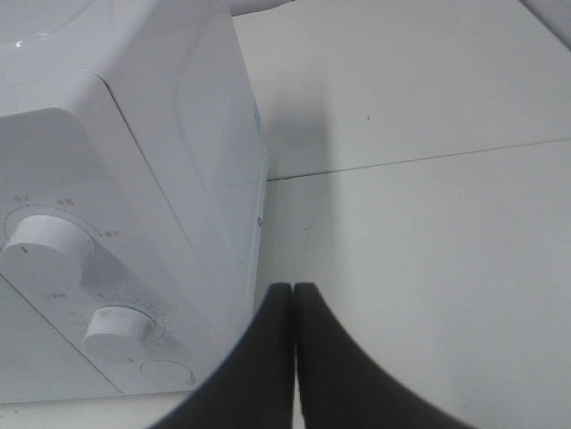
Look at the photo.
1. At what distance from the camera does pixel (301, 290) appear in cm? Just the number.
11.9
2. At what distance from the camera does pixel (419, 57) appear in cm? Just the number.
66.6
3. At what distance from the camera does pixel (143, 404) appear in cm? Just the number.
32.7
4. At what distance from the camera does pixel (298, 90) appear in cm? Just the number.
64.3
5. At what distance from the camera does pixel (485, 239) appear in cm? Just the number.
40.1
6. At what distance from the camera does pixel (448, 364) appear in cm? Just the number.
31.8
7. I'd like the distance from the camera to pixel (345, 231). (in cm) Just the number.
42.8
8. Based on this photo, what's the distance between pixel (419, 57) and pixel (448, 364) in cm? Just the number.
48.3
